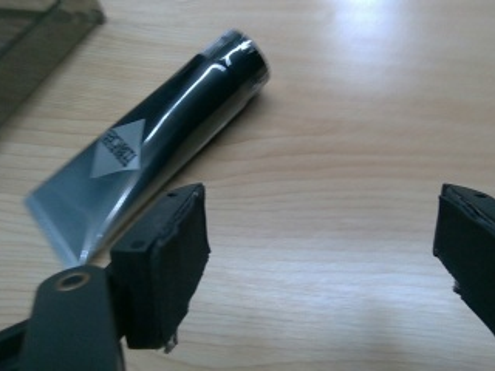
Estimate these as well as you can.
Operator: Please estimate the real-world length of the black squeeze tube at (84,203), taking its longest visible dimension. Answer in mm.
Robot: 141
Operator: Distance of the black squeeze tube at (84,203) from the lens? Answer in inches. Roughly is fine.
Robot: 6
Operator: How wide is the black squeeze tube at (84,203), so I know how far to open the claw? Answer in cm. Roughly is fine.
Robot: 4
